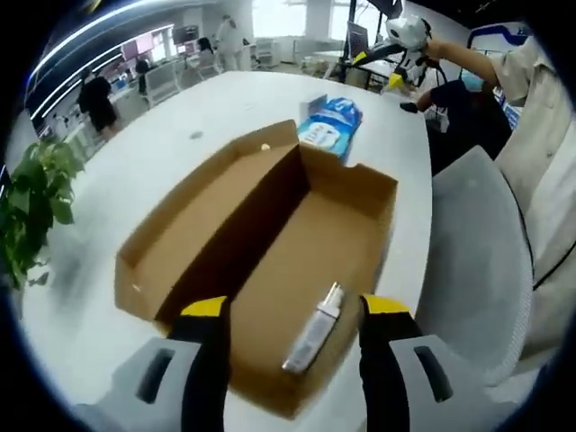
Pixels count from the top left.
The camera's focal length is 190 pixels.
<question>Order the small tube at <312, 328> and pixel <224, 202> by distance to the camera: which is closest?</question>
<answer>Looks like the small tube at <312, 328>.</answer>
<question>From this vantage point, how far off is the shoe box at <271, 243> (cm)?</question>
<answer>It's about 26.7 cm away.</answer>
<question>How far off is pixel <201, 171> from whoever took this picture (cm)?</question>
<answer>Roughly 30.3 cm.</answer>
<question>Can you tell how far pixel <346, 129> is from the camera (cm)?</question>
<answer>Maybe 39.7 cm.</answer>
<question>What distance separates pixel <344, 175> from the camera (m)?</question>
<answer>I'd estimate 0.264 m.</answer>
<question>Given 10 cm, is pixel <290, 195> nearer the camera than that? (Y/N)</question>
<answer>N.</answer>
